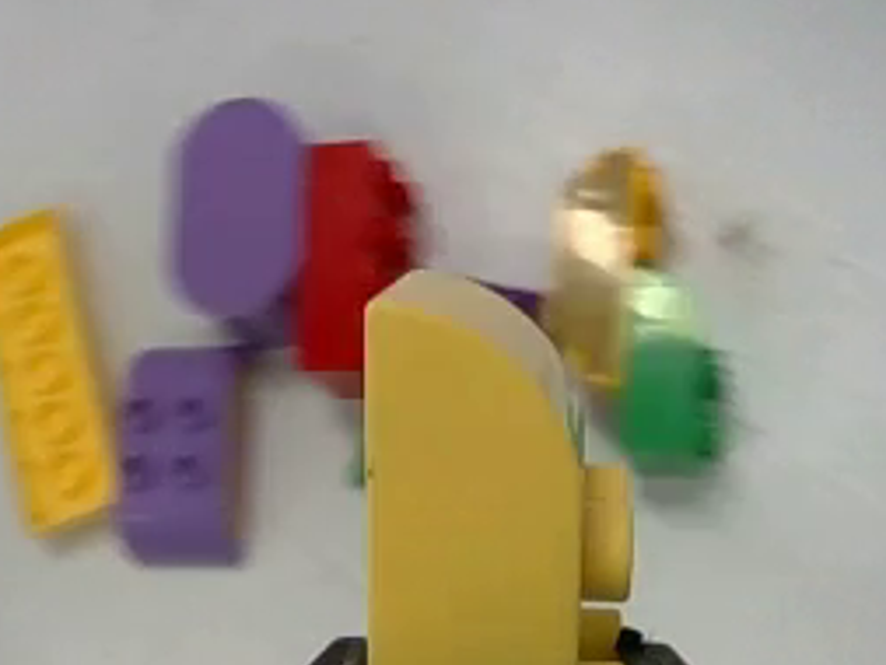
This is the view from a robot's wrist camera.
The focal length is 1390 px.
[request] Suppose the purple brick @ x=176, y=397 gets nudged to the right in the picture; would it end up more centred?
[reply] yes
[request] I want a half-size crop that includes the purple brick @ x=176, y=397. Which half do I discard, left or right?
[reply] right
